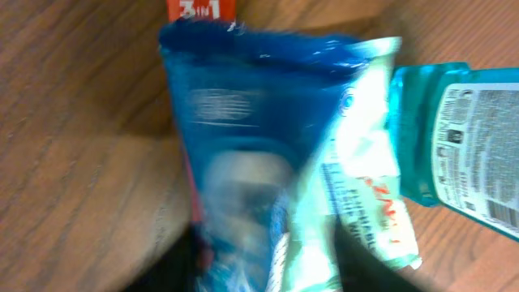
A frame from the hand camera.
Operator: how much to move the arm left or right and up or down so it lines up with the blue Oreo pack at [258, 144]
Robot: Right by 0.00m, then up by 0.04m.
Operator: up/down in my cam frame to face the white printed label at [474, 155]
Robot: Up.
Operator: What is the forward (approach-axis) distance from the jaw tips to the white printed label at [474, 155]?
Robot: Approximately 0.02m.
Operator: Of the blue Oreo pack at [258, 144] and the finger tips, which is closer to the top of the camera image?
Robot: The blue Oreo pack at [258, 144].
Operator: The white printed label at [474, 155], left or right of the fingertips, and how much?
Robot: Right by 0.09m.
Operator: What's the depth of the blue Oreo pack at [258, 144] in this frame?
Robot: Approximately 0.08m.
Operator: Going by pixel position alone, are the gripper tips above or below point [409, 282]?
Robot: Above.
